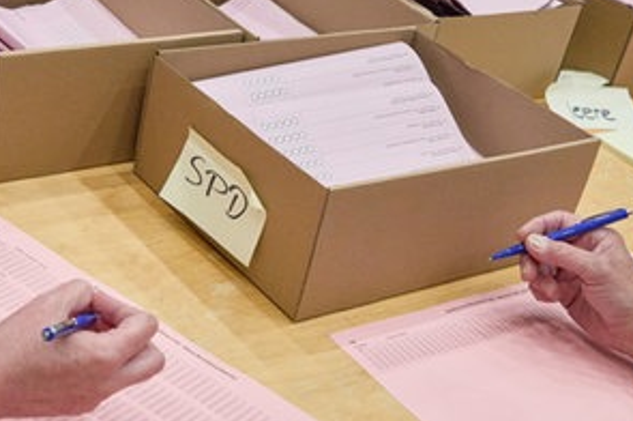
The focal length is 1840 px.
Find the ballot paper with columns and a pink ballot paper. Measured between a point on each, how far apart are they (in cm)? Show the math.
Ballot paper with columns: at (348, 114), depth: about 173.0 cm
Pink ballot paper: at (526, 381), depth: about 156.5 cm
Offset in the image plane: about 26.9 cm
Depth offset = 173.0 - 156.5 = 16.5 cm
Total distance = sqrt(offset in the image plane^2 + depth offset^2) = sqrt(26.9^2 + 16.5^2) = 31.6 cm
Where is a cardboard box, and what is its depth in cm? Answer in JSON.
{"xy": [385, 211], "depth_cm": 157.0}
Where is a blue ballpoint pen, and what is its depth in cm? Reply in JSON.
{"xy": [569, 230], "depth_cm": 163.2}
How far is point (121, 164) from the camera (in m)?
1.76
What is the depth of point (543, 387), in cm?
156.3
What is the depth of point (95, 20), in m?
1.90
